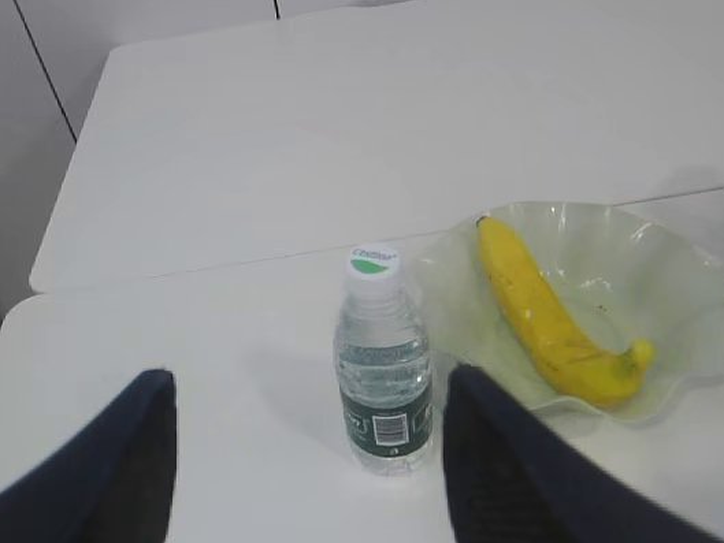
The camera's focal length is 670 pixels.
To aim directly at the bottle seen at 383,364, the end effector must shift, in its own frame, down.
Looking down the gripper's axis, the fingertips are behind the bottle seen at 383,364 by 23.2 centimeters.
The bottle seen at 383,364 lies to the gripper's right.
